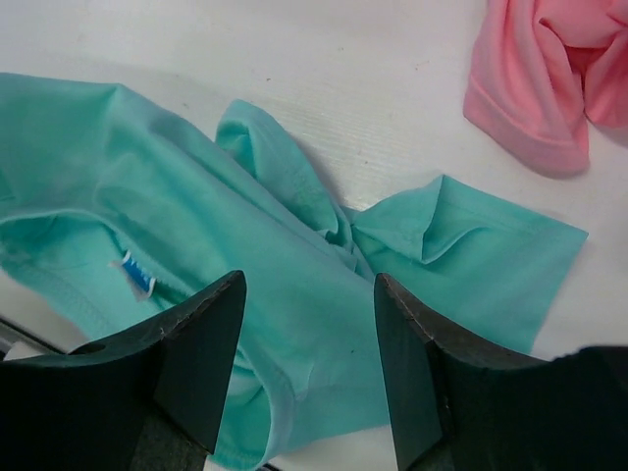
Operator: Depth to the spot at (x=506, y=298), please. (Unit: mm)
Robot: It's 259 millimetres away.
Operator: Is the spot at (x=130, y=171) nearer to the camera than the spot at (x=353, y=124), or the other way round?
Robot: the spot at (x=130, y=171)
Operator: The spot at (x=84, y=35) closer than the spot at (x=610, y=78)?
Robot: No
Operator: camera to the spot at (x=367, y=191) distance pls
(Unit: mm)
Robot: Close to 290 millimetres.
